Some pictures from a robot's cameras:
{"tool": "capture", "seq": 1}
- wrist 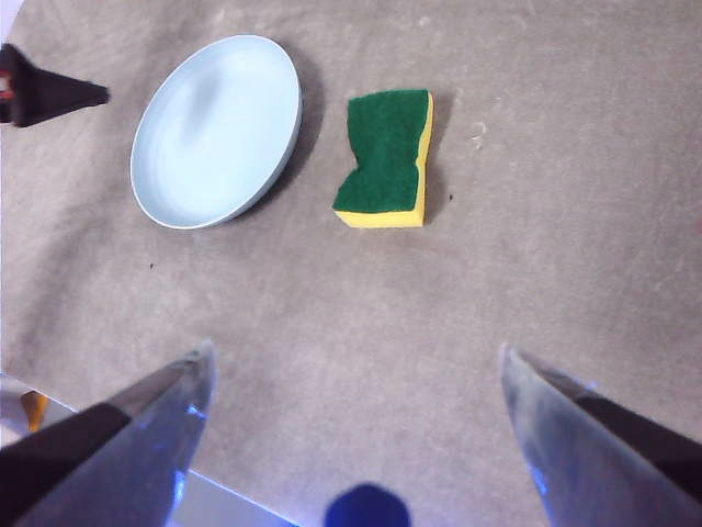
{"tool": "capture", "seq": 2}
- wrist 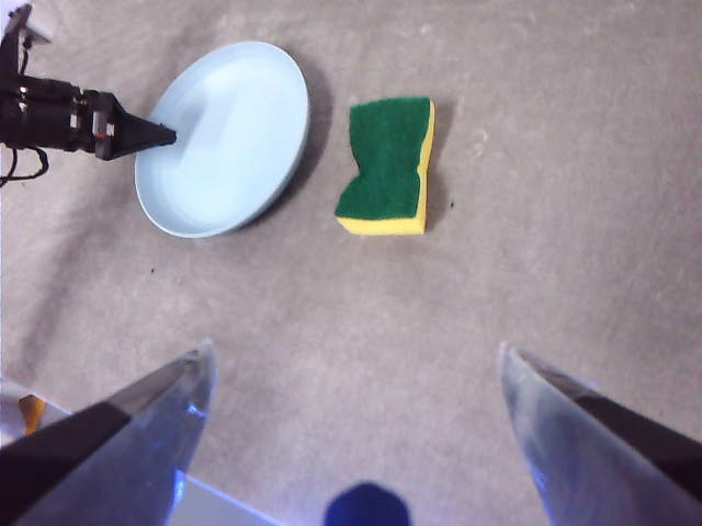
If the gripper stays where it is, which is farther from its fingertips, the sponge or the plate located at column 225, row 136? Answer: The plate
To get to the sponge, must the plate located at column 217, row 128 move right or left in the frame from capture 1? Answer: Right
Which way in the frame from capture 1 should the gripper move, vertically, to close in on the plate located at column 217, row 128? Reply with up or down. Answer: Up
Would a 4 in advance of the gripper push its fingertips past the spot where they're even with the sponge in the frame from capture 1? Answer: No
